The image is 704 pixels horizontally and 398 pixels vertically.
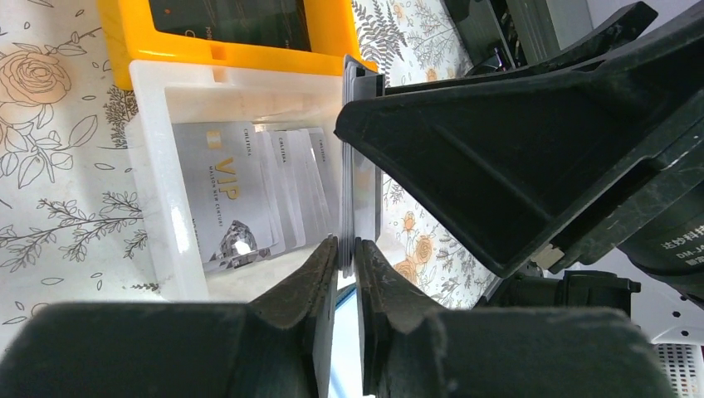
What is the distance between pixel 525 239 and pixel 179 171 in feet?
0.432

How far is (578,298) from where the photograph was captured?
1.388ft

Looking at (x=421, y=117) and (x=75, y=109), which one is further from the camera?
(x=75, y=109)

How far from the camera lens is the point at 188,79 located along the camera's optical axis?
0.149 metres

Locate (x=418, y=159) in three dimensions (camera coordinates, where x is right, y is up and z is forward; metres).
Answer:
(0.022, 0.015, 0.125)

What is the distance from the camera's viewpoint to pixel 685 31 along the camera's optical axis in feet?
0.275

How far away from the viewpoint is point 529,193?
11.2cm

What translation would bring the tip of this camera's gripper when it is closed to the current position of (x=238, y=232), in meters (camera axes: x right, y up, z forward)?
(-0.075, -0.001, 0.088)

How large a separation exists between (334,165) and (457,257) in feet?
0.694

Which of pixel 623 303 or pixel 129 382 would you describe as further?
pixel 623 303

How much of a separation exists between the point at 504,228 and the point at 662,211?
5.2 cm

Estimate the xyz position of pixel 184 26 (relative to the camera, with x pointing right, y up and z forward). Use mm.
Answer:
(-102, 106, 213)

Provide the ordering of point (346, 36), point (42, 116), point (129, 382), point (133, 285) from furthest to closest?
point (346, 36) > point (133, 285) > point (42, 116) > point (129, 382)

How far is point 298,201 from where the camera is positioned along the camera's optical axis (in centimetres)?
27.1

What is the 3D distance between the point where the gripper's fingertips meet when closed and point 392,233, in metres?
0.206

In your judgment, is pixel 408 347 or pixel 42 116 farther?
pixel 42 116

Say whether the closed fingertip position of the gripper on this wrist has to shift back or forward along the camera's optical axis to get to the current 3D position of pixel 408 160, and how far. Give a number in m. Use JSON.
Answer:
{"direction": "back", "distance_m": 0.023}

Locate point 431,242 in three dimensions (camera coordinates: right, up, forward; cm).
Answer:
(8.5, -4.4, 39.3)

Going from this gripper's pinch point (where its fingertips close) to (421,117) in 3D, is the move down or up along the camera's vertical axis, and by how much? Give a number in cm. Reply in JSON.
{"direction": "up", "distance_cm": 4.8}

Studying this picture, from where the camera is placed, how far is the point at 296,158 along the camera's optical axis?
271mm

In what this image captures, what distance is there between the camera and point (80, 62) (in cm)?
18.8

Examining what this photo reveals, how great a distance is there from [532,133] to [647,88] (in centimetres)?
2.9

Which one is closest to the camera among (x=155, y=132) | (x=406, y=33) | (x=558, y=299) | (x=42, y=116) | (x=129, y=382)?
(x=129, y=382)

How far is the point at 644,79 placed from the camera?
0.301ft

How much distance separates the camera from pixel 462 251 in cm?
43.7

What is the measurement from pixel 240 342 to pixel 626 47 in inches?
4.74

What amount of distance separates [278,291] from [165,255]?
130 mm
